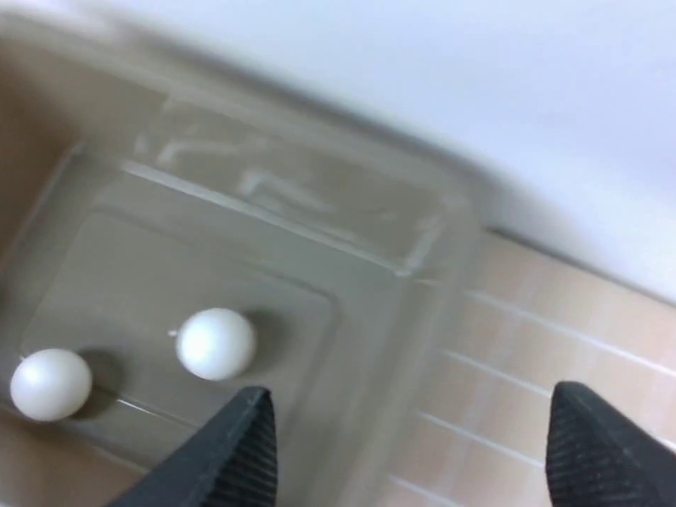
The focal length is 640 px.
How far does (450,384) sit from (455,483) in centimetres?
5.6

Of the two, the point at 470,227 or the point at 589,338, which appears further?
the point at 589,338

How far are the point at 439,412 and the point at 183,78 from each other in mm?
232

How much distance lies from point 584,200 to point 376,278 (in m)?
0.132

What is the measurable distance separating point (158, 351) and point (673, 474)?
1.138 ft

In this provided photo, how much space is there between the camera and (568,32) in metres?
0.213

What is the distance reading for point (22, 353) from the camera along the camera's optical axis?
398mm

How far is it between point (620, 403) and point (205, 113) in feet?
0.939

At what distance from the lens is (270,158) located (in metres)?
0.367

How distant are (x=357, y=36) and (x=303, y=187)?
124 millimetres

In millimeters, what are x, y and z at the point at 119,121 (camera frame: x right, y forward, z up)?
(-129, 392, 78)

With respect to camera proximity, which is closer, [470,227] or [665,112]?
[665,112]

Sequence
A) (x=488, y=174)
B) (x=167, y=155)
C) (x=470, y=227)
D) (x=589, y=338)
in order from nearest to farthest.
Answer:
(x=470, y=227) < (x=488, y=174) < (x=589, y=338) < (x=167, y=155)

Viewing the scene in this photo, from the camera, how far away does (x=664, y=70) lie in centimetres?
20.7

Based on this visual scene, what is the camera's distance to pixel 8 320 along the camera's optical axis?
15.93 inches

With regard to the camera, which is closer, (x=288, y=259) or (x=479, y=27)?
(x=479, y=27)

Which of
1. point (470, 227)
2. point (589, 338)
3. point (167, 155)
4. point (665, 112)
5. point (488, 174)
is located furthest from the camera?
point (167, 155)

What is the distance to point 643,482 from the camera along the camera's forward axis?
0.254 ft

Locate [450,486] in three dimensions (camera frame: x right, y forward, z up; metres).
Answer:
(0.064, 0.360, -0.133)

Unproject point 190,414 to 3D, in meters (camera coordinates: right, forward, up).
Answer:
(-0.086, 0.380, -0.094)

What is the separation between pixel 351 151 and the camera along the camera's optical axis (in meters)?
0.325

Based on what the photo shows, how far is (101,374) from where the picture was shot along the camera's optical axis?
1.283 feet

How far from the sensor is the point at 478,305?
38.4 centimetres
